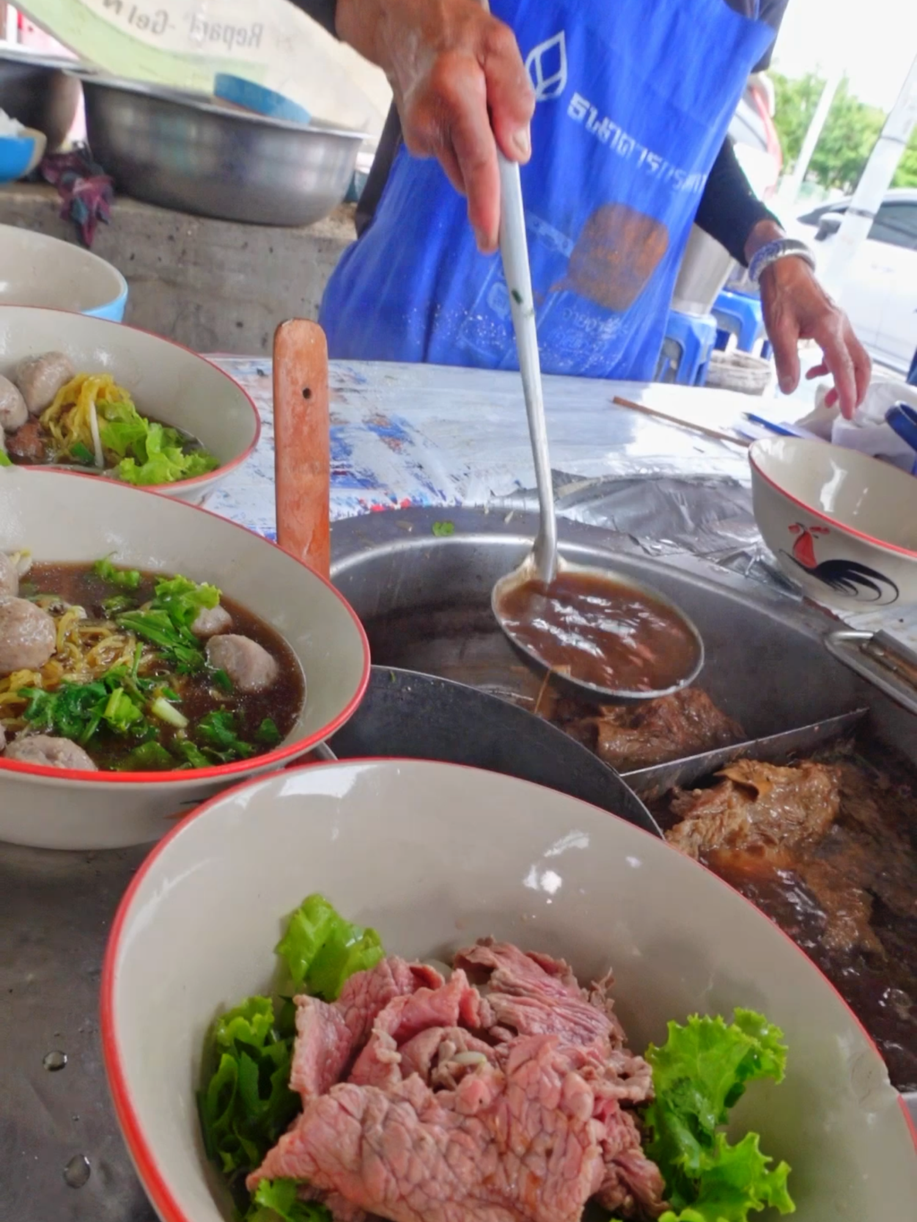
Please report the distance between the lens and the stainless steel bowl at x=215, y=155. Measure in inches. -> Approximately 49.6 inches
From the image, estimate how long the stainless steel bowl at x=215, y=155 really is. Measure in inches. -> Approximately 12.0 inches
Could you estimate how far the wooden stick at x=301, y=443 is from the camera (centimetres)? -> Approximately 53.0 centimetres
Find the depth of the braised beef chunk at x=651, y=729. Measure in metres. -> Approximately 0.647 metres
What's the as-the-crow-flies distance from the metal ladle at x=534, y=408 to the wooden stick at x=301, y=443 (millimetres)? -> Approximately 180 millimetres
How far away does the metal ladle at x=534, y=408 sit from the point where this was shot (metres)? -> Approximately 0.660 metres
